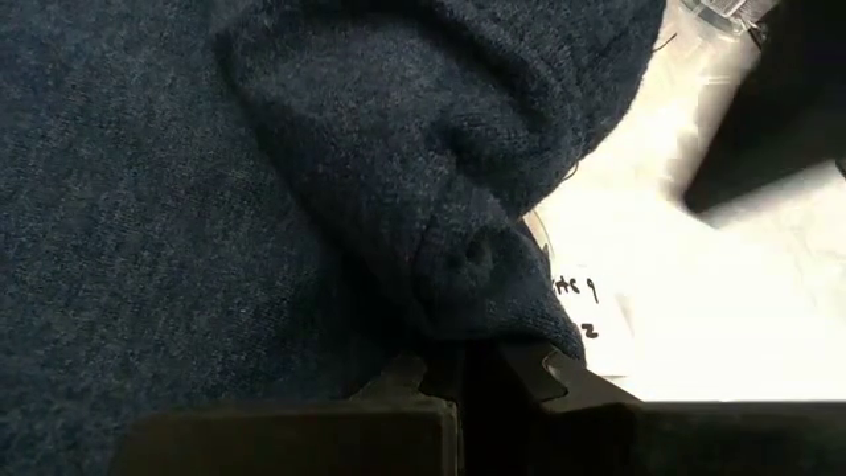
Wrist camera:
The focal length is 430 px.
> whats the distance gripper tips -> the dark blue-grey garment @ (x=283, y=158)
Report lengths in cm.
Approximately 5.9 centimeters.
